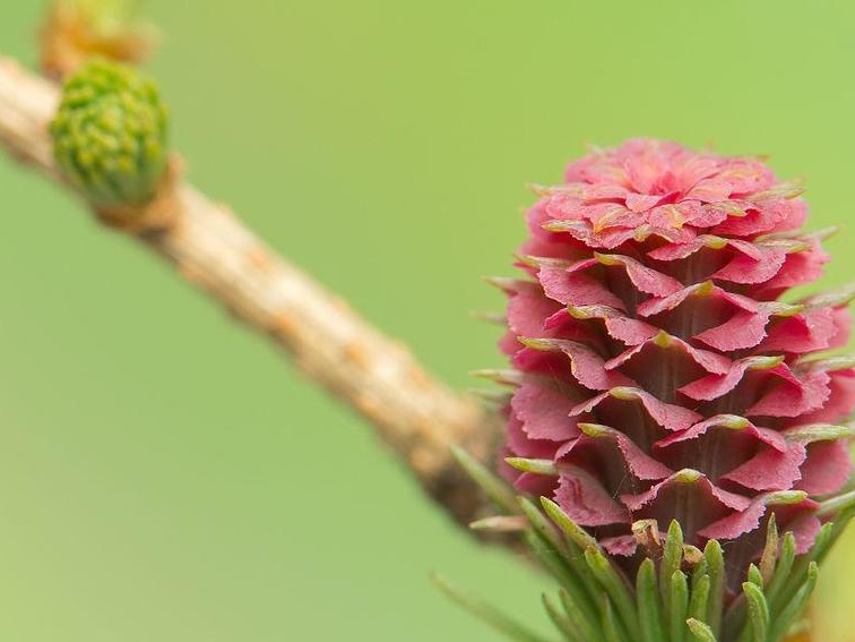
What distance separates the pink larch cone from the camera?
[A] 108 mm [B] 60 mm
Answer:
B
For this image, determine the depth of the small green bud on branch at (111, 135).
[A] 279 mm [B] 114 mm [C] 179 mm [D] 73 mm
Answer:
D
i need the depth for the surface at (676, 319)
[A] 60 mm [B] 262 mm [C] 126 mm
Answer:
A
